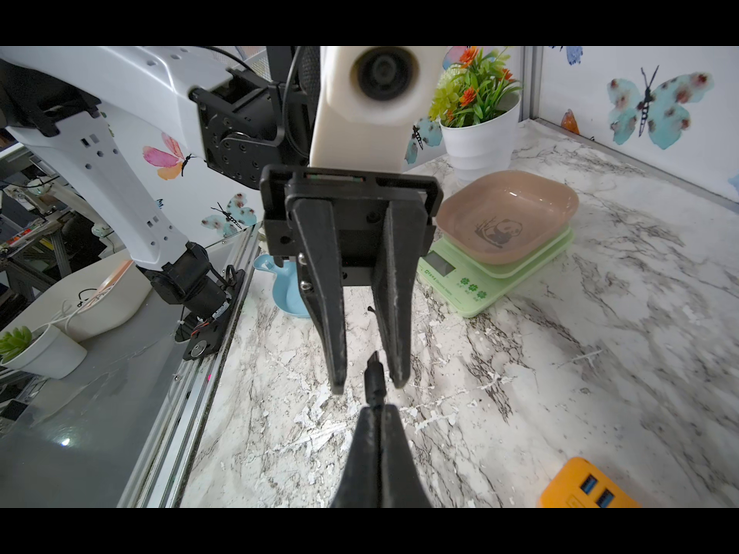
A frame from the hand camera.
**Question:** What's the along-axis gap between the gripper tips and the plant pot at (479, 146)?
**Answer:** 0.402 m

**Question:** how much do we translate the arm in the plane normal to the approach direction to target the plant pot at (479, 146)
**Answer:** right 0.172 m; up 0.075 m

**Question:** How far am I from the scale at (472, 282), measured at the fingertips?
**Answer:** 0.271 m

